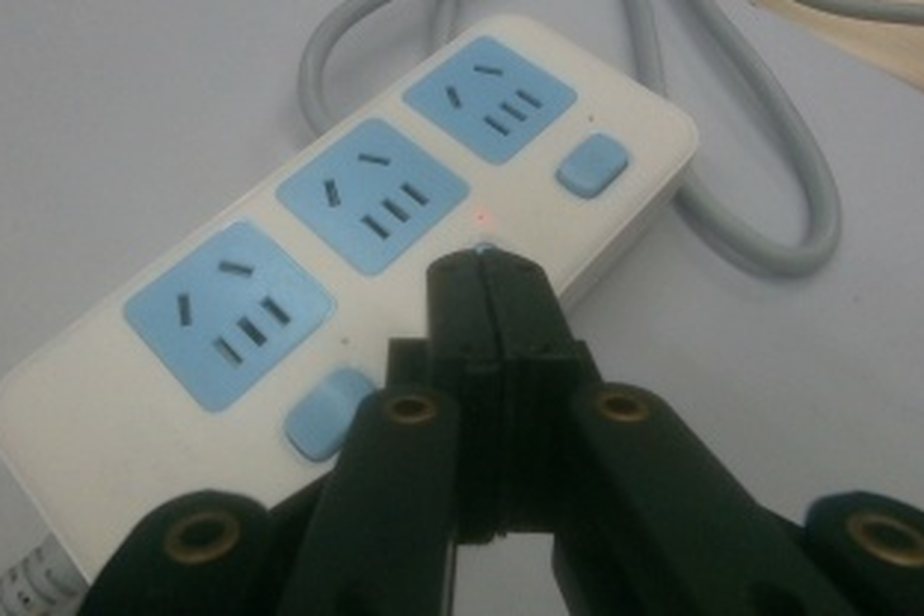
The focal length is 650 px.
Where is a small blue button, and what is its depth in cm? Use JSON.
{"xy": [321, 416], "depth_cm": 12.4}
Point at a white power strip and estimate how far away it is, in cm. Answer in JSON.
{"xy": [516, 149], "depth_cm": 15.8}
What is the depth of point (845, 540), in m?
0.054
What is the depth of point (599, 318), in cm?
16.8
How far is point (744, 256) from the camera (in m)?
0.176
